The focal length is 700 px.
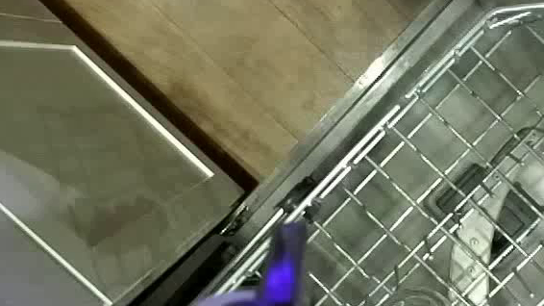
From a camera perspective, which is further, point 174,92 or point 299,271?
point 174,92

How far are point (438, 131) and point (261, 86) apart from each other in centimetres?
42.2

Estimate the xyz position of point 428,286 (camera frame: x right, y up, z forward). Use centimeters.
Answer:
(17.1, -14.6, 75.4)

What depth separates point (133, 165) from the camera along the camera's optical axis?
1070mm

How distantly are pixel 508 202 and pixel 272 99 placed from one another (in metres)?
0.668

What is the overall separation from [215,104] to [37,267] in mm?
709

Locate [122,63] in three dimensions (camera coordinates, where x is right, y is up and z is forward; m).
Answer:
(-0.275, 0.167, 1.387)

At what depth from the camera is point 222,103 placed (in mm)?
1367

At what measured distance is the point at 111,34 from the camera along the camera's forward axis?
138.5 centimetres

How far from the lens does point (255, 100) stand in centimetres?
135.7

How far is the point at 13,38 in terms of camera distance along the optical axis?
1115 mm

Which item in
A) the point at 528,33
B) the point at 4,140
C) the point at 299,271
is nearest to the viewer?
the point at 299,271

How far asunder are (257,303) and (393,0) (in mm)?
1231

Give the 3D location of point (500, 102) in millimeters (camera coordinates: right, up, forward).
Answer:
(342, 77, 1027)

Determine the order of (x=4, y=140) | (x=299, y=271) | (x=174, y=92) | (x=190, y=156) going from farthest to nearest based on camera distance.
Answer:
(x=174, y=92)
(x=190, y=156)
(x=4, y=140)
(x=299, y=271)

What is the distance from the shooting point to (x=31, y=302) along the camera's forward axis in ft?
2.129

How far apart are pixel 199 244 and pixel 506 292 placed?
449 millimetres

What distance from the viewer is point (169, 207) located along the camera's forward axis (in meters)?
1.047

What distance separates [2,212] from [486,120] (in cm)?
66.4

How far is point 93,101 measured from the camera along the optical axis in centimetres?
115.9

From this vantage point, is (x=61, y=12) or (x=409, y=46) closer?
(x=409, y=46)

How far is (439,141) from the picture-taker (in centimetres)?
103.8
